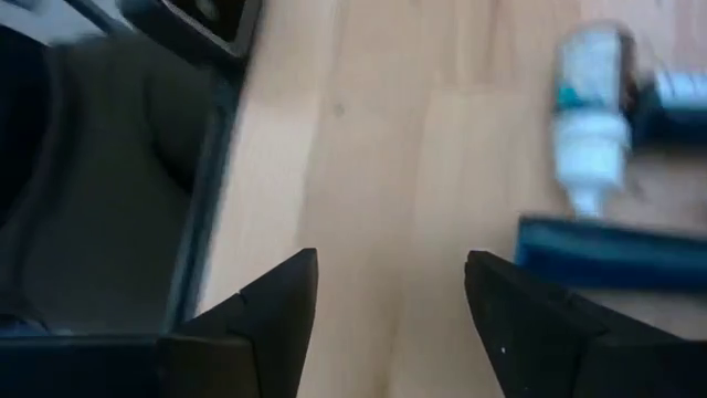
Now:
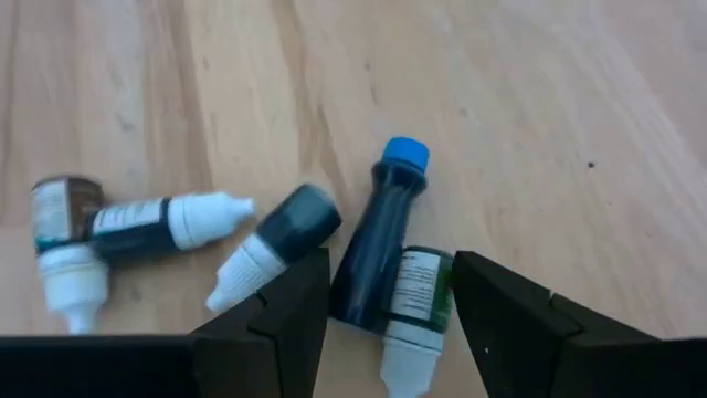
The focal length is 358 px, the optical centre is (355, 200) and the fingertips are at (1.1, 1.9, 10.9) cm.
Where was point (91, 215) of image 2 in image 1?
[638, 83]
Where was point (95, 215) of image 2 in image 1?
[653, 84]
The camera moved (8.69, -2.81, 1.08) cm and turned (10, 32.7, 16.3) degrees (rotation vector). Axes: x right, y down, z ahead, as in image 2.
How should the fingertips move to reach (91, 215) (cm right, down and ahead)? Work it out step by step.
Match in image 1: (638, 83)
Lens distortion: small
Corrected for the turn = (638, 83) rotated by (-10, -32.7, -16.3) degrees = (363, 134)
Shift in x = 363 - 91 = 272 px
Pixels from centre = 363 - 355 = 8 px
Depth = (focal length * move right - pixels from centre * move ahead) / shift = (358 * 8.69 - 8 * 1.08) / 272 = (3111.02 - 8.64) / 272 = 3102.38 / 272 = 11.4 cm
Right of the camera = (x - centre x) * depth / focal length = (91 - 355) * 11.4 / 358 = -8.4 cm
Down from the camera = (y - centre y) * depth / focal length = (215 - 200) * 11.4 / 358 = 0.5 cm
From the fingertips = (right, down, depth) - fingertips = (-8.4, 0.5, 11.4) - (1.1, 1.9, 10.9) = (-9.5, -1.4, 0.5) cm
Between the fingers? no
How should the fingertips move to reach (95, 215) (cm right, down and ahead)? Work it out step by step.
Match in image 1: (653, 84)
Lens distortion: small
Corrected for the turn = (653, 84) rotated by (-10, -32.7, -16.3) degrees = (372, 133)
Shift in x = 372 - 95 = 277 px
Pixels from centre = 372 - 355 = 17 px
Depth = (focal length * move right - pixels from centre * move ahead) / shift = (358 * 8.69 - 17 * 1.08) / 277 = (3111.02 - 18.36) / 277 = 3092.66 / 277 = 11.2 cm
Right of the camera = (x - centre x) * depth / focal length = (95 - 355) * 11.2 / 358 = -8.1 cm
Down from the camera = (y - centre y) * depth / focal length = (215 - 200) * 11.2 / 358 = 0.5 cm
From the fingertips = (right, down, depth) - fingertips = (-8.1, 0.5, 11.2) - (1.1, 1.9, 10.9) = (-9.2, -1.4, 0.3) cm
Between the fingers? no
